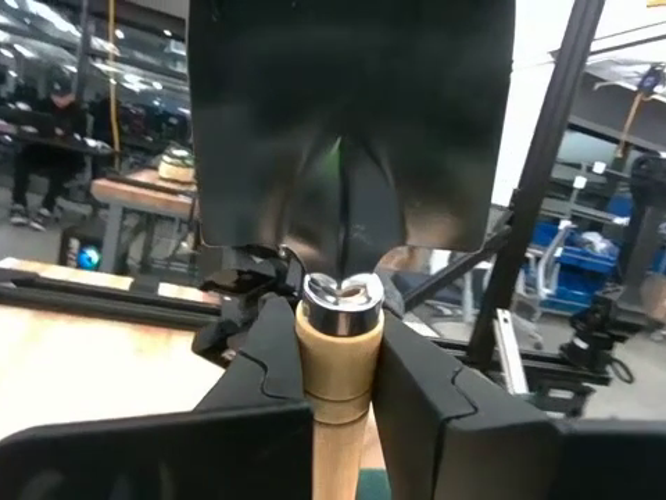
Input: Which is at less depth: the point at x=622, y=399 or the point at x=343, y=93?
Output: The point at x=343, y=93
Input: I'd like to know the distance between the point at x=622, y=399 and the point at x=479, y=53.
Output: 3812 millimetres
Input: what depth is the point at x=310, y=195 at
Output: 81 millimetres
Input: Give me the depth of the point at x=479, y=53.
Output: 77 millimetres
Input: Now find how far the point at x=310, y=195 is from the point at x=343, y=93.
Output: 18 millimetres
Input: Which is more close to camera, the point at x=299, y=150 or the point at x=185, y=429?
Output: The point at x=185, y=429
